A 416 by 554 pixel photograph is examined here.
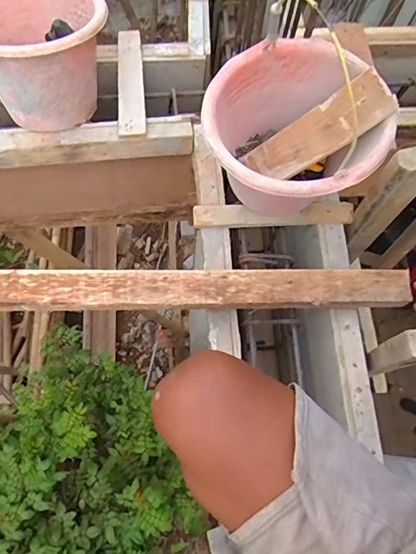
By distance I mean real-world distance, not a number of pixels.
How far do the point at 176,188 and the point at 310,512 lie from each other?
3.073ft

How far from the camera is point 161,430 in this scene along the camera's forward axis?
0.429 meters

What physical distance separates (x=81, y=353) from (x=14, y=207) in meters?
1.148

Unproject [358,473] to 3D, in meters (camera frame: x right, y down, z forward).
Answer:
(0.143, 0.187, 0.408)

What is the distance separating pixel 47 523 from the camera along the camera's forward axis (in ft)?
5.191

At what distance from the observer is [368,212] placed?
0.753m

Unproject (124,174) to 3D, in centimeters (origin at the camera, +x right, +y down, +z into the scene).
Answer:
(-21.5, -26.2, 106.0)

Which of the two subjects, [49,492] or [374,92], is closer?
[374,92]

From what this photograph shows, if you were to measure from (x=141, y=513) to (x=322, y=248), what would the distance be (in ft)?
4.259

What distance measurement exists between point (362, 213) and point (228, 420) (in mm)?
526

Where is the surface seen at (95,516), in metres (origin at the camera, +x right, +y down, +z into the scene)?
(-0.434, 0.924, 1.589)

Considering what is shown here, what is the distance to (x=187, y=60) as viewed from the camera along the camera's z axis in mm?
920

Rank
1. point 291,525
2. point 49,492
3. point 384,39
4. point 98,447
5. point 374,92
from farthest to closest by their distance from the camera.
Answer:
point 98,447, point 49,492, point 384,39, point 374,92, point 291,525

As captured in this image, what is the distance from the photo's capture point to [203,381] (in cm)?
41.4

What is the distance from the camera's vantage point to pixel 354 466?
41.2cm

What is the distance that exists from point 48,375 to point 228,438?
6.162 ft

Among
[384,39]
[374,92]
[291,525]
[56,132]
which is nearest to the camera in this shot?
[291,525]

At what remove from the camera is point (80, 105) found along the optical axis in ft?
2.665

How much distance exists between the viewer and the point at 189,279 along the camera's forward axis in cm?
71.1

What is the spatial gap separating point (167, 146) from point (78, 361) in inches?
59.08

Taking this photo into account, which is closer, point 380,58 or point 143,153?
point 143,153

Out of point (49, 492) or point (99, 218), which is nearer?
point (99, 218)

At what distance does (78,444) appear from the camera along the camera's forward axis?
1611 millimetres
